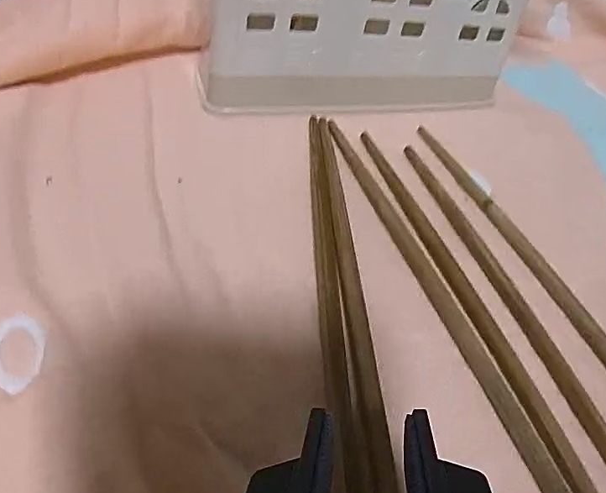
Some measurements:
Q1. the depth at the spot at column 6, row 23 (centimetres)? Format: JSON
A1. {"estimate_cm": 26.3}

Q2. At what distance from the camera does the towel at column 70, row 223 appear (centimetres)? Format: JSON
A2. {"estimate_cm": 20.1}

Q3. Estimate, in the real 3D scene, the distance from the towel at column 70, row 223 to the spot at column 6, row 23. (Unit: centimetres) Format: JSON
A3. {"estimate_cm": 17.1}

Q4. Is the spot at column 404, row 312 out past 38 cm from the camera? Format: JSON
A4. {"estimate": false}

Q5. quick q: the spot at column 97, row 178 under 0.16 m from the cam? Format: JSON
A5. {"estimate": false}

